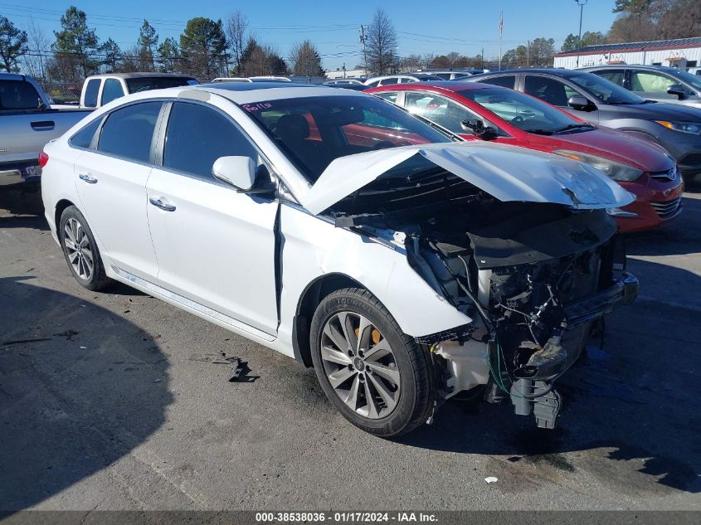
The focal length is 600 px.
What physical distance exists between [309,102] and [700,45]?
4847 cm

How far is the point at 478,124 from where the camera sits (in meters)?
6.41

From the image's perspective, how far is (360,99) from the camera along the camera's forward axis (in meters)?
4.61

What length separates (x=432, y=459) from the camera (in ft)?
10.2

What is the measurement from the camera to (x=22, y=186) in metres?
7.82

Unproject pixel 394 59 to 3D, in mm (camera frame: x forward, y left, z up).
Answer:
(54156, -3951, 18265)

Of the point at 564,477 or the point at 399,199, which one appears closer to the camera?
the point at 564,477

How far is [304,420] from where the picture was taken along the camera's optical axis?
137 inches

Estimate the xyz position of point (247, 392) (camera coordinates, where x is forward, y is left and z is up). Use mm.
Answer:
(3801, 649, -821)

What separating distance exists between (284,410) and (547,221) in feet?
6.11

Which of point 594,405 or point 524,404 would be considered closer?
point 524,404

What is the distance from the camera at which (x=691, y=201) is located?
343 inches

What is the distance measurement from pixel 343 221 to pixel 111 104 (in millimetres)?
3065

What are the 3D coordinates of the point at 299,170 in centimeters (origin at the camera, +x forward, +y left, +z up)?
(356, 30, 54)

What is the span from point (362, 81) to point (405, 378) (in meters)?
26.3

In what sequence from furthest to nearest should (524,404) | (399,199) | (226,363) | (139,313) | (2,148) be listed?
(2,148), (139,313), (226,363), (399,199), (524,404)

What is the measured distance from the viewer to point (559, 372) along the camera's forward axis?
288cm

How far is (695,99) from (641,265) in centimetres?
725

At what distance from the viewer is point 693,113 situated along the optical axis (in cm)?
903

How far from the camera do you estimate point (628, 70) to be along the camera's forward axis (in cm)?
1177

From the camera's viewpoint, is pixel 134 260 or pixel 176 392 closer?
pixel 176 392

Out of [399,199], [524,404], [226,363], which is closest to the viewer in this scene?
[524,404]

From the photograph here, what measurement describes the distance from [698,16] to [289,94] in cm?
7782
